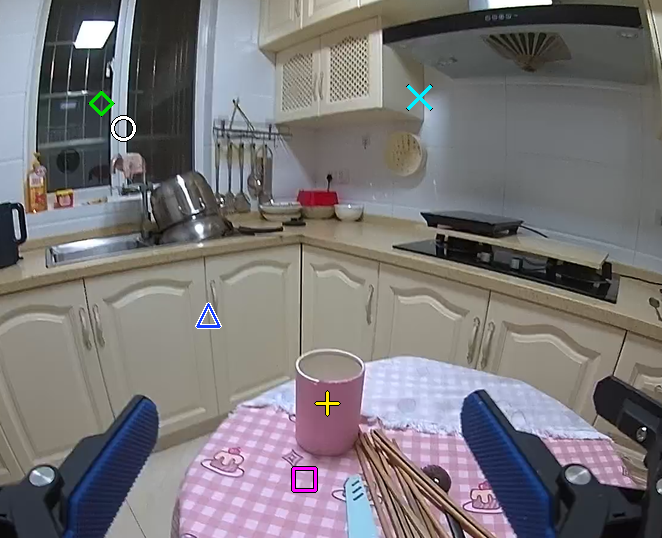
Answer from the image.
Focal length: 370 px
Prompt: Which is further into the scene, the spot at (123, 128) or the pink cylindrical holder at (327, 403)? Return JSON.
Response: {"answer": "spot at (123, 128)"}

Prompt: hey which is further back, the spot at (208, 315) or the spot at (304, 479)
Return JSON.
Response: {"answer": "spot at (208, 315)"}

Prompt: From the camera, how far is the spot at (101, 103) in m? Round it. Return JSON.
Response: {"answer_m": 1.4}

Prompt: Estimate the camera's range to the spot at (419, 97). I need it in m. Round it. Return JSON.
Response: {"answer_m": 1.6}

